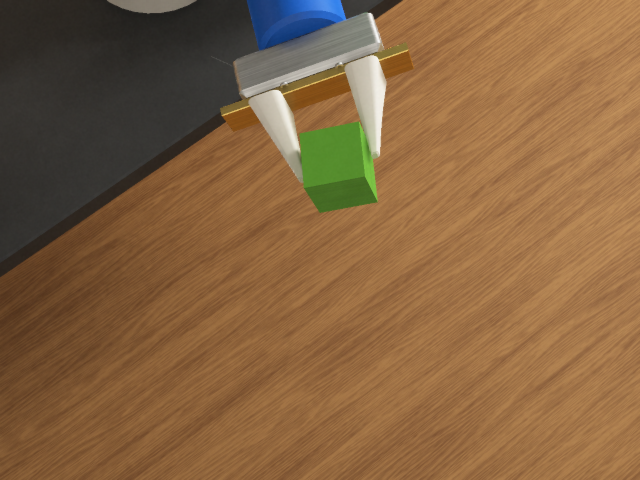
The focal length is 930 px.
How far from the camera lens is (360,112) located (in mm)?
527

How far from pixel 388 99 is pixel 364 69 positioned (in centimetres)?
121.7

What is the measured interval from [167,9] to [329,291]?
0.860 m

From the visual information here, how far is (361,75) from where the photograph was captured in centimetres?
52.8

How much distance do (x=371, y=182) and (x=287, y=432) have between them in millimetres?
1103

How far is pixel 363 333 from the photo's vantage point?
160.7 cm

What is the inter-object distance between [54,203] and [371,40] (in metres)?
0.372

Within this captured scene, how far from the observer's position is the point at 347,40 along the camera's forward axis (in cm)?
53.9

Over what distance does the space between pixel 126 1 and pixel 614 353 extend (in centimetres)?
110.3

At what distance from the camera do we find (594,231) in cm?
165.8

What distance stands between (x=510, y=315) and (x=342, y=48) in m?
1.149

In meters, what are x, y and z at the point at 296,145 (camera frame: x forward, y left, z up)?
(0.533, 0.013, 0.054)

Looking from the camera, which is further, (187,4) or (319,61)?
(187,4)

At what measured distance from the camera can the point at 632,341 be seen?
5.258 ft

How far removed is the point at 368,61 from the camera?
527 millimetres

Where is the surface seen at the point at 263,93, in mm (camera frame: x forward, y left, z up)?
(536, 32, 84)

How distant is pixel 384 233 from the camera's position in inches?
65.25

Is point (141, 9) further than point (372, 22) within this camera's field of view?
Yes

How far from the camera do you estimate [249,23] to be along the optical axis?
2.756 ft

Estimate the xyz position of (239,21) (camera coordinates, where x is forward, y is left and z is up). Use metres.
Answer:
(0.841, 0.073, 0.197)
